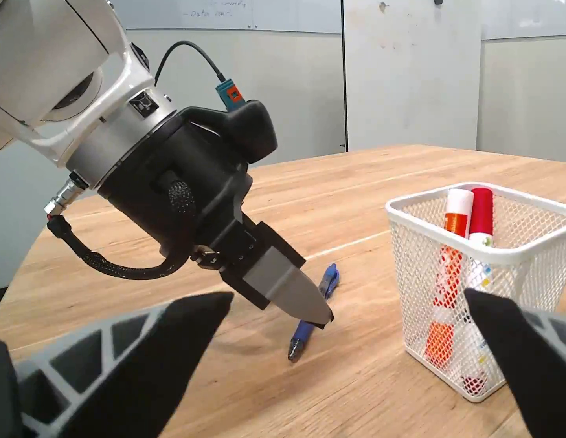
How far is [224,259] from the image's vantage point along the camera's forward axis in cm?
23.4

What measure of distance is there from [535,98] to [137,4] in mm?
2476

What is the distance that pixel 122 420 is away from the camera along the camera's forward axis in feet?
0.244

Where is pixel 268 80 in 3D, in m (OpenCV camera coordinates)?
(-0.099, -0.775, 2.113)

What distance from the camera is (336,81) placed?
2.304 m

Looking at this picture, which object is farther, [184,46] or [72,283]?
[184,46]

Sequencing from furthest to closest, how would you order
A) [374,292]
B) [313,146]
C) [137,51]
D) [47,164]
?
1. [313,146]
2. [47,164]
3. [374,292]
4. [137,51]

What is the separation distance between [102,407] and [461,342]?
0.194m

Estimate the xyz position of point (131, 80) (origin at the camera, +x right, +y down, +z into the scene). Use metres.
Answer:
(-0.088, -0.078, 0.220)

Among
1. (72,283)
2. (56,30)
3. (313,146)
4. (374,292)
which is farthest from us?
(313,146)

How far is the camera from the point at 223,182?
24.4cm

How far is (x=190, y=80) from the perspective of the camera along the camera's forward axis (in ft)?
6.338

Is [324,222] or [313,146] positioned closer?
[324,222]

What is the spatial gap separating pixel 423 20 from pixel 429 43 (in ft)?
0.490

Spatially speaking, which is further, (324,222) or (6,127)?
(324,222)

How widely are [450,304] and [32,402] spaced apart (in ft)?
0.642

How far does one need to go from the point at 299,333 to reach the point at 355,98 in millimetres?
2004

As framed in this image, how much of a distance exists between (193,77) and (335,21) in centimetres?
92.9

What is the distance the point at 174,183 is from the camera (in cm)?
22.6

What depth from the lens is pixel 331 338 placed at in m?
0.293

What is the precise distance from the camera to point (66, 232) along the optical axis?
0.243m

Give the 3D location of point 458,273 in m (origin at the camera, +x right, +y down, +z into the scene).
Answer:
(0.090, 0.029, 0.189)

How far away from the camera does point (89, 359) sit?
3.12 inches
